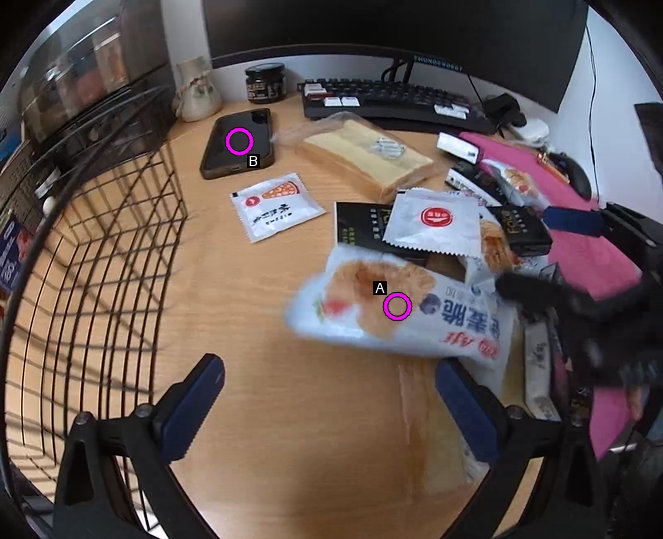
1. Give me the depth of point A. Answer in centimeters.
approx. 11.2 centimetres
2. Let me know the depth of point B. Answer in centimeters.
approx. 24.3 centimetres
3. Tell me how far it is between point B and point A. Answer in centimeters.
approx. 25.0 centimetres
